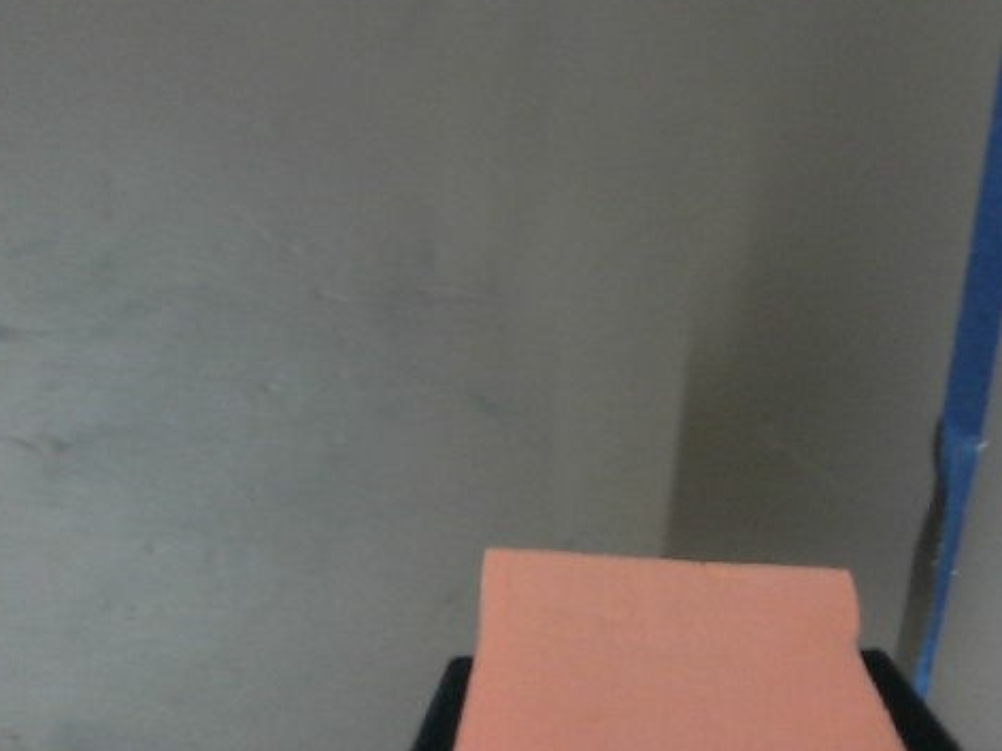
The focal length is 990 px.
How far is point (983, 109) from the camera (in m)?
0.210
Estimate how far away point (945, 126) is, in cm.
21.1
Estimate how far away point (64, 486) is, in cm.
22.6
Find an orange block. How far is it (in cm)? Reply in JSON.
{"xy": [664, 707], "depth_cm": 13.6}
